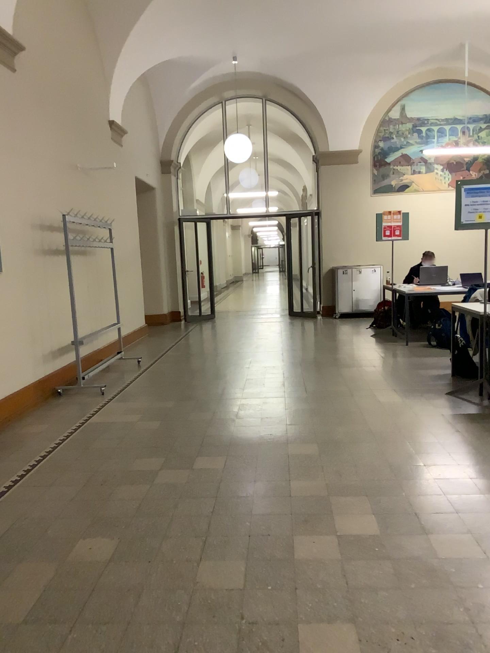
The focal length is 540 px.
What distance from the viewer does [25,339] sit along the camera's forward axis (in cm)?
483

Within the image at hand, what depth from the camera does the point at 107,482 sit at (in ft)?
10.3

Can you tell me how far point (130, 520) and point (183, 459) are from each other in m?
0.81

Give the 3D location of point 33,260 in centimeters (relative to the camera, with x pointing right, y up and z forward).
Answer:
(-193, 54, 496)

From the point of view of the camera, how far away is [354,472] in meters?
3.15

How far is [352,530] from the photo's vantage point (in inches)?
98.1

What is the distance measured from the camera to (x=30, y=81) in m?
4.98

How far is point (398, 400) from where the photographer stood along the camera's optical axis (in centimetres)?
453

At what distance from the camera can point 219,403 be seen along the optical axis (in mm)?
4688

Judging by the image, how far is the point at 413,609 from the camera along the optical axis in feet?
6.35

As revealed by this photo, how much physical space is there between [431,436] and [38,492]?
99.0 inches

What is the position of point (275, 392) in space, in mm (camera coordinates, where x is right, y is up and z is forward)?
(288, -668, 4922)

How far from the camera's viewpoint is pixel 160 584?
84.5 inches

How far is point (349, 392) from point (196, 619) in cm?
313

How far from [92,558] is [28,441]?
1.85m

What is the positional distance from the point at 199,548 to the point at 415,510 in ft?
3.54

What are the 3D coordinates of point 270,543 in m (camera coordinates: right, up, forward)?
(0.12, -1.00, 2.41)

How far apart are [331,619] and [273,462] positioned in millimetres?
1481
